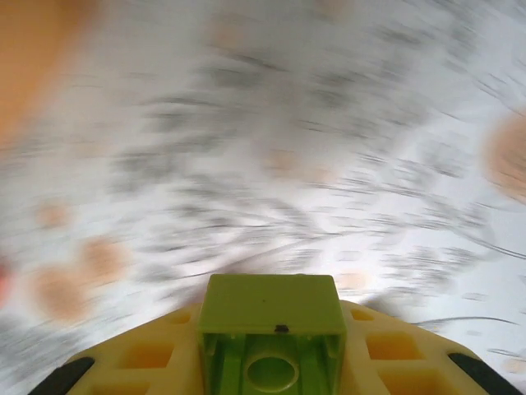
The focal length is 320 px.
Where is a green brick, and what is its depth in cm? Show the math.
Position in the image: (273, 329)
Endpoints: (199, 334), (345, 334)
Size in the image = 345 - 199 = 146 px
Actual size ≈ 3.2 cm
Distance = focal length × actual size / size in the image = 320 × 3.2 / 146 = 7.0 cm
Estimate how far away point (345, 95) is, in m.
0.138
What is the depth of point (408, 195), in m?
0.143
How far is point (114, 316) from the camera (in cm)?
19.2
